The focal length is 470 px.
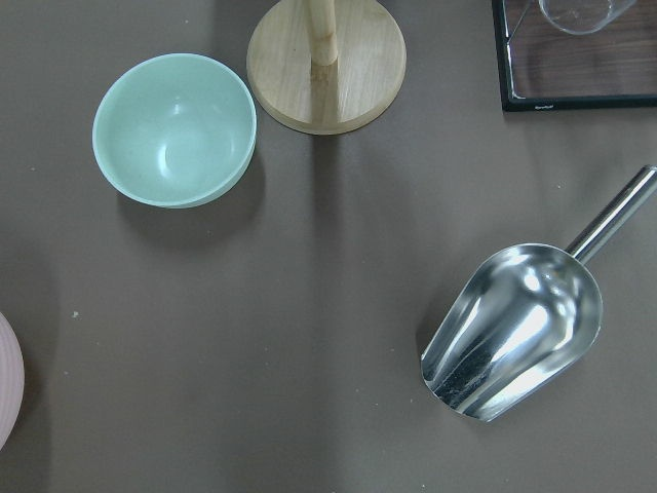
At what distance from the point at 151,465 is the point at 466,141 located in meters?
0.385

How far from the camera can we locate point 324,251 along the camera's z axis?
16.30 inches

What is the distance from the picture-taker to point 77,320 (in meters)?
0.412

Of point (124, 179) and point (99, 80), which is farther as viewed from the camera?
point (99, 80)

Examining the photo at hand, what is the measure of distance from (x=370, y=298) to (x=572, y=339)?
15.7cm

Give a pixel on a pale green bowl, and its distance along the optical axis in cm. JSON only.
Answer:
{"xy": [175, 128], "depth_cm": 42.9}

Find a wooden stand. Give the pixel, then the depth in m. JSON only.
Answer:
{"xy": [325, 62], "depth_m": 0.432}

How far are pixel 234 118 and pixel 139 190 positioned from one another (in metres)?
0.100

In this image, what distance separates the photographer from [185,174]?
1.388 ft

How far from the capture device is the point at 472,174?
423mm

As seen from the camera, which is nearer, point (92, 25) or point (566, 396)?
point (566, 396)

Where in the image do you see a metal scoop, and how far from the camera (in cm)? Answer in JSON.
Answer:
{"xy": [512, 328], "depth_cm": 37.0}

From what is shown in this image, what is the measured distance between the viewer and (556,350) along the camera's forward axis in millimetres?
359

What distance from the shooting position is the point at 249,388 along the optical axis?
0.392m

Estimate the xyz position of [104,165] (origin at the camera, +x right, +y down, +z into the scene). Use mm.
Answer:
(-180, -63, 380)

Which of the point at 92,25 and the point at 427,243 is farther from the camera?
the point at 92,25

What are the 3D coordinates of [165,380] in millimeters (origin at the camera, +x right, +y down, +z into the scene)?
(-137, 113, 397)

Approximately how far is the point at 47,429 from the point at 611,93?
1.865ft

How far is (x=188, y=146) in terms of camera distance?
429mm

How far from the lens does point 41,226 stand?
432mm
